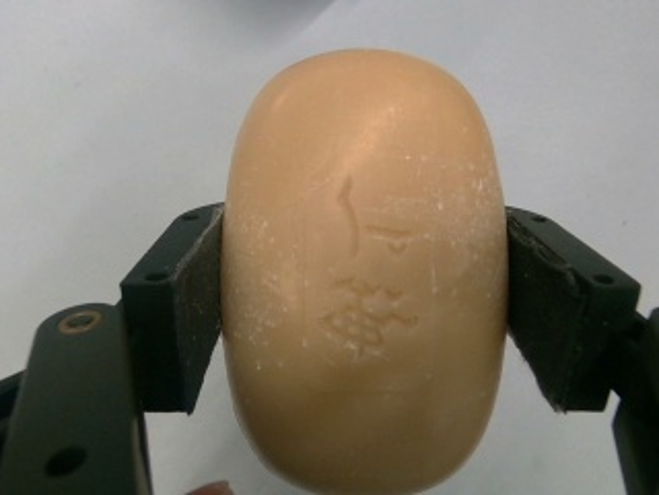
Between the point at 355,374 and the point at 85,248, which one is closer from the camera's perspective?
the point at 355,374

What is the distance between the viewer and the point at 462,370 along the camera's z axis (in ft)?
0.270

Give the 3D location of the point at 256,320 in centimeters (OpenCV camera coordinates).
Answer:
(-1.3, 1.3, 8.2)

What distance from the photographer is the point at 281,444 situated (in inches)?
3.26

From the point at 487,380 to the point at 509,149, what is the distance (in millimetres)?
141

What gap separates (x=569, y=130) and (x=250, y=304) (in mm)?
183

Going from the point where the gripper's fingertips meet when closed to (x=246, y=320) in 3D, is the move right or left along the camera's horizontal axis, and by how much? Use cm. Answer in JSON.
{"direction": "left", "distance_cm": 2.1}

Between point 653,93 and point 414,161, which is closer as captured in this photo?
point 414,161

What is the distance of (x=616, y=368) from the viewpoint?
2.96 inches

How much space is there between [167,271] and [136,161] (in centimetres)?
13.6

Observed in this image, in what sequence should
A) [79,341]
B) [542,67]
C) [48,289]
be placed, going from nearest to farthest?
[79,341] < [48,289] < [542,67]

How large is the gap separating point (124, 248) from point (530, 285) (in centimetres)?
15.7

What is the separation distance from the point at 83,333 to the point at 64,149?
15.2 centimetres

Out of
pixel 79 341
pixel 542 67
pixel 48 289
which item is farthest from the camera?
pixel 542 67

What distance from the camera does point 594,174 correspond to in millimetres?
199

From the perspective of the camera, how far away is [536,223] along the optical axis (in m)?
0.096

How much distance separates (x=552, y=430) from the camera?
0.178 m

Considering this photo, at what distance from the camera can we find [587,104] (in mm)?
205

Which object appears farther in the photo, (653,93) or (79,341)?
(653,93)

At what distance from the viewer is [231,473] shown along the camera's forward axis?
17.0 cm

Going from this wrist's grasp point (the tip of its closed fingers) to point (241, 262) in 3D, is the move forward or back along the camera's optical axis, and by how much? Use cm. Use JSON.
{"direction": "back", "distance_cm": 2.3}

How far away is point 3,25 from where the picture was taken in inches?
7.85

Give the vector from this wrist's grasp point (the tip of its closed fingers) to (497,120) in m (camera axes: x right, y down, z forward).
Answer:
(0.071, -0.053, 0.094)

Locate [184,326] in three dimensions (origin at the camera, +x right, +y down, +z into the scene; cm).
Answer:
(-2.5, 1.4, 7.6)

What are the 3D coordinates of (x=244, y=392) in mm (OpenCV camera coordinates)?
(-16, 28, 85)

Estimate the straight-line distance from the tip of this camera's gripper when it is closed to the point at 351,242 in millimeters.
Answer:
30

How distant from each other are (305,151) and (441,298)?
3.6 cm
